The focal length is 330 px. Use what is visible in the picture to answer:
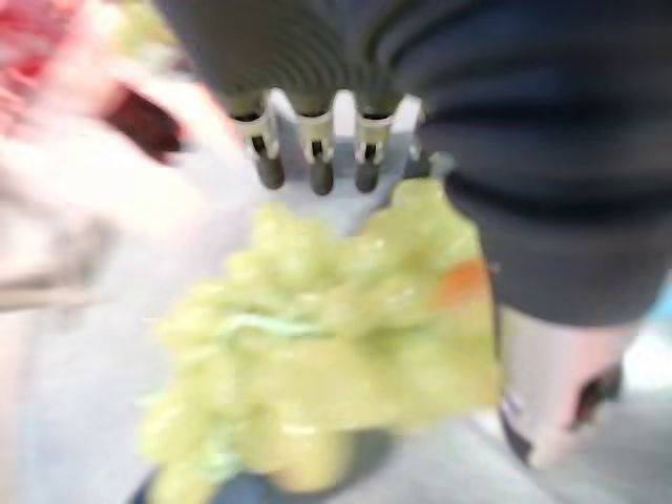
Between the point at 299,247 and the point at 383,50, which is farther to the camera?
the point at 299,247

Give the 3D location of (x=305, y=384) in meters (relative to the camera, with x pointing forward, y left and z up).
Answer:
(0.116, 0.014, -0.040)

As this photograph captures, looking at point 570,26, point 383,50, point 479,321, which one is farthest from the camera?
point 479,321

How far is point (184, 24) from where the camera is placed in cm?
6.8

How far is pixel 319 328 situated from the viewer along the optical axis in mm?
118

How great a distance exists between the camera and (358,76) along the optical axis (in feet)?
0.260

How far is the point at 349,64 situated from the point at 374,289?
67mm

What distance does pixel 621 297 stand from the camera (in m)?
0.049

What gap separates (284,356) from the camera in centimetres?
12.0

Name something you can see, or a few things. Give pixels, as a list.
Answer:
- fruit [324,347]

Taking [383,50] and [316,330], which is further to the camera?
[316,330]

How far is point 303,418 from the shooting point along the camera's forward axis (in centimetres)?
11.6

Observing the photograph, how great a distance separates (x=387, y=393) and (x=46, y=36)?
337 mm

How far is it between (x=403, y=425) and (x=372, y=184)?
9.7 cm

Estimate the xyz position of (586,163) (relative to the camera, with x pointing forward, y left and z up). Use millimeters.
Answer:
(44, -33, 15)

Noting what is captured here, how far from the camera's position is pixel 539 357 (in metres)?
0.063

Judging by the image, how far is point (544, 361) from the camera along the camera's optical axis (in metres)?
0.062

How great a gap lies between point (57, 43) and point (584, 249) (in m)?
0.355
